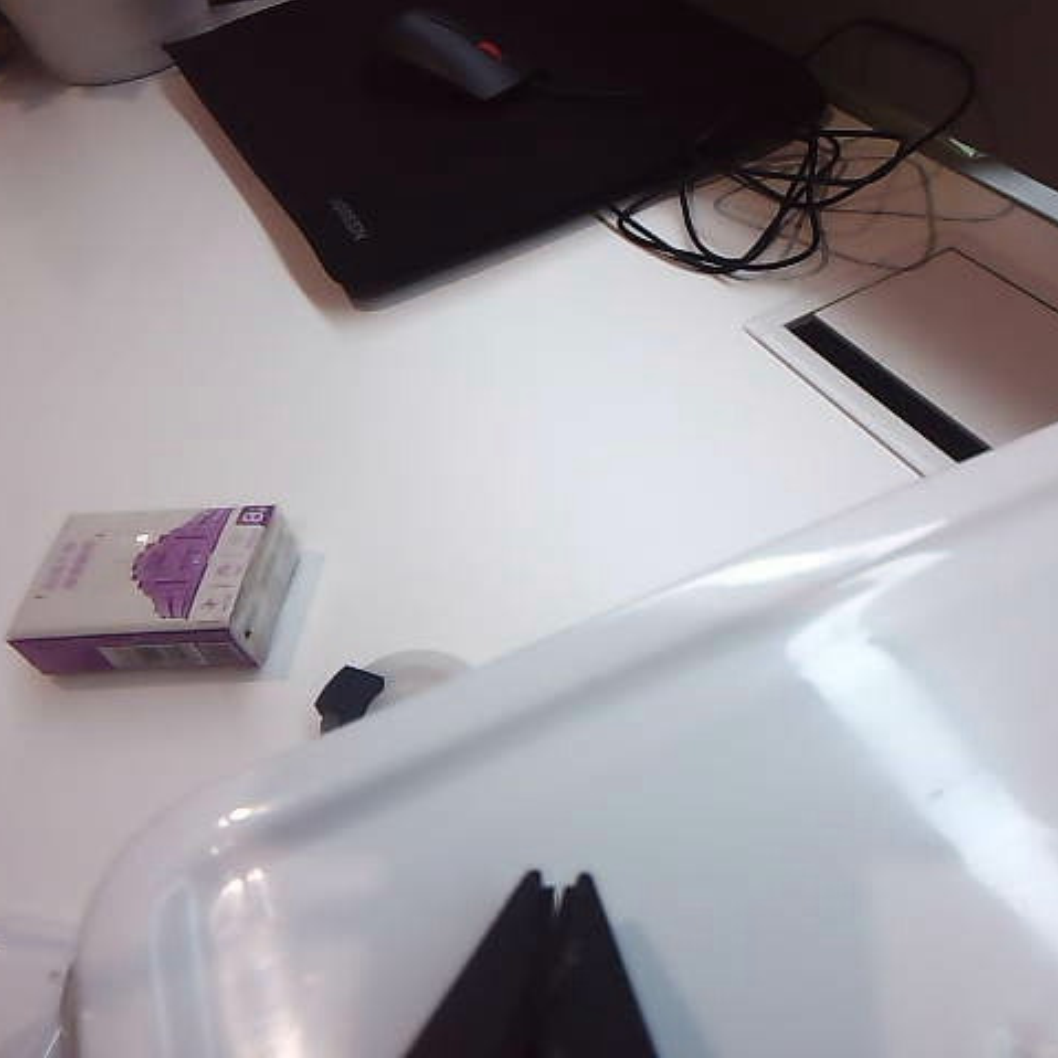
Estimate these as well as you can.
[INFO] true width of the white-and-purple box at (x=164, y=588): 55 mm.
[INFO] nearer of the white-and-purple box at (x=164, y=588) and the mouse at (x=425, y=40): The white-and-purple box.
[INFO] the white-and-purple box at (x=164, y=588) distance from the mouse at (x=425, y=40): 377 mm.
